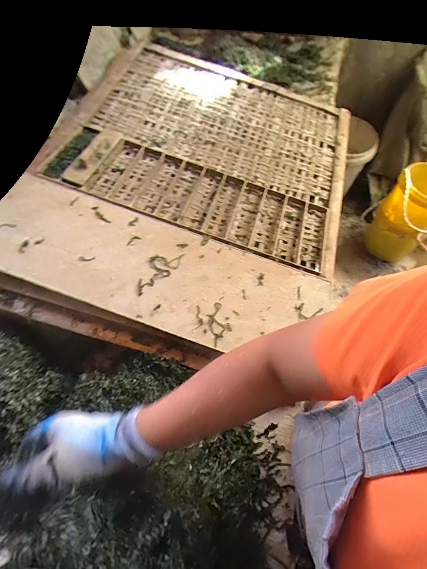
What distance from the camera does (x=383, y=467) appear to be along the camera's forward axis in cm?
17.2

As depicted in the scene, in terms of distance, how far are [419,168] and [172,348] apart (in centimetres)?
142.3

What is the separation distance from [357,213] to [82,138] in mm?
1528

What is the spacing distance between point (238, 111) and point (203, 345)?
0.73 meters

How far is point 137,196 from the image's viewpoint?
0.73 metres

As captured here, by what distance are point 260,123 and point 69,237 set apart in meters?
0.66

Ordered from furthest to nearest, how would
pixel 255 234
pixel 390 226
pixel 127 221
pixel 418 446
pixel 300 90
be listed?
pixel 390 226 > pixel 300 90 > pixel 255 234 > pixel 127 221 > pixel 418 446

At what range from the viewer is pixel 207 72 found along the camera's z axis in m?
0.96

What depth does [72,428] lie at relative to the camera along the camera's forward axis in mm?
327

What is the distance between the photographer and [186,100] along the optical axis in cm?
90.8

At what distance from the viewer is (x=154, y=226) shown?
2.195 ft

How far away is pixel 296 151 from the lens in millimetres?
883

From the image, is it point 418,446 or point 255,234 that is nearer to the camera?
point 418,446

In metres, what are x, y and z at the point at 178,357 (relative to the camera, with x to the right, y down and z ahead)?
(-0.069, 0.146, 0.595)

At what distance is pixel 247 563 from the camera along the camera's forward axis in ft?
1.64

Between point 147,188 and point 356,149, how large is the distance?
126.6 cm

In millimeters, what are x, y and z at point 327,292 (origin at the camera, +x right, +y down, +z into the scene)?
(251, 17, 653)

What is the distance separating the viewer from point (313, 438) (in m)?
0.25

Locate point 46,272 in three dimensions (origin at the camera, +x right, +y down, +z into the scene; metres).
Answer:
(-0.333, -0.024, 0.594)

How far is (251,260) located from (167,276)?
0.625ft

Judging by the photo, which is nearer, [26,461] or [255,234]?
[26,461]

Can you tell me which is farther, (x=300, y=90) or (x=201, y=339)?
(x=300, y=90)

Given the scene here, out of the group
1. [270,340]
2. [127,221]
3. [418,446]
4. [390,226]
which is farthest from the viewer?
[390,226]
